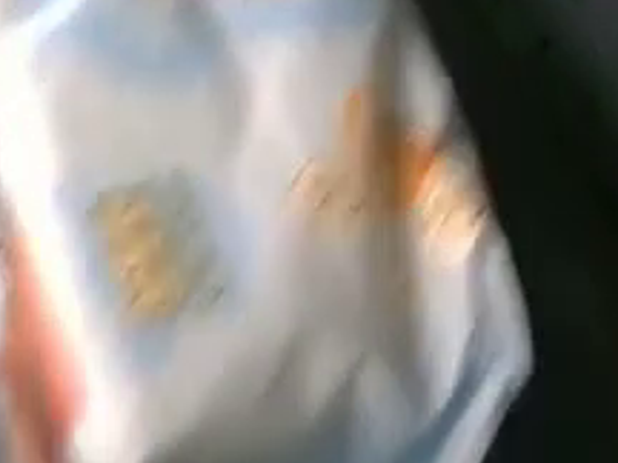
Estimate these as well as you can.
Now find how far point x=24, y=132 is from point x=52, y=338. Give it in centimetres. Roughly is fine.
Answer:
3 centimetres
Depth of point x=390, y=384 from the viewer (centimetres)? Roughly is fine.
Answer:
13 centimetres
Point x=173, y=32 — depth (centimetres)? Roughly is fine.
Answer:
15 centimetres
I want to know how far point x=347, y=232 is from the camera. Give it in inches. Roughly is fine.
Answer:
5 inches
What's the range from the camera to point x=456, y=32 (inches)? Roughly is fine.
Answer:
12 inches
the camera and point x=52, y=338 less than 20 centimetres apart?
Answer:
yes
